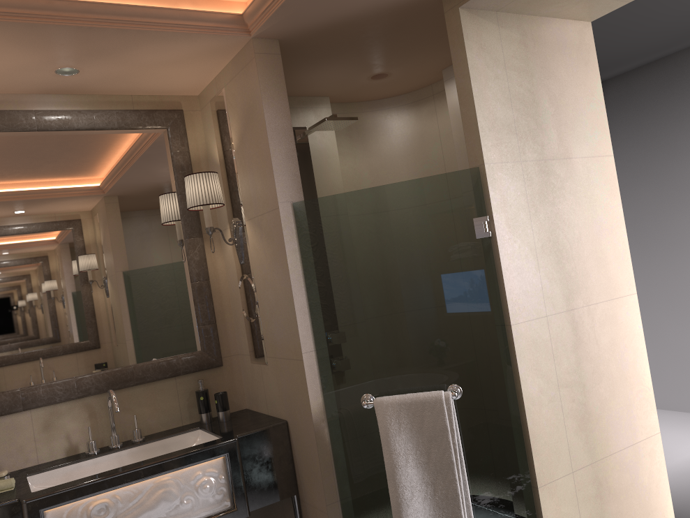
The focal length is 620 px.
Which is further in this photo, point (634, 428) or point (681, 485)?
point (681, 485)

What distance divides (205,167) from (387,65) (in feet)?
3.56

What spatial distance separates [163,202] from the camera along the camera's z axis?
3052 millimetres

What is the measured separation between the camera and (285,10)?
2378 mm

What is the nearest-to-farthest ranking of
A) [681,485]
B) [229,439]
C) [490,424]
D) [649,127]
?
[229,439]
[681,485]
[649,127]
[490,424]

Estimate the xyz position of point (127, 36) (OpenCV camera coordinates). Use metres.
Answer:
(-0.84, -0.86, 2.38)

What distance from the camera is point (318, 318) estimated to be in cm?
500

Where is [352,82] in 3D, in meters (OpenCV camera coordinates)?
(0.04, -0.98, 3.43)

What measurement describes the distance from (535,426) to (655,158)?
10.3 ft

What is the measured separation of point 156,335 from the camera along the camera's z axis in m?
2.97

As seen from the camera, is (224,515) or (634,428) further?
(634,428)

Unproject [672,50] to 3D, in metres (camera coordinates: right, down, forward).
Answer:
(2.32, -1.47, 4.40)

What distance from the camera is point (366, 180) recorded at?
12.6 ft

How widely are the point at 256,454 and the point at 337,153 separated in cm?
177

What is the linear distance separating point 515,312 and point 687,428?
2798 millimetres

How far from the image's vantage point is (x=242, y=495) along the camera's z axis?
2.57 m

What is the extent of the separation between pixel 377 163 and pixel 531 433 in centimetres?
201

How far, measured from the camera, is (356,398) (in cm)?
521

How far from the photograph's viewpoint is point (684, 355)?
15.4ft

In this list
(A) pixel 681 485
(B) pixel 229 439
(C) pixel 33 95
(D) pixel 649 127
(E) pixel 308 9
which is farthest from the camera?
(D) pixel 649 127

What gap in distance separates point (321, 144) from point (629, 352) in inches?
76.4

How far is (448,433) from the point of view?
7.81ft

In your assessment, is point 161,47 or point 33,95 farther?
point 33,95
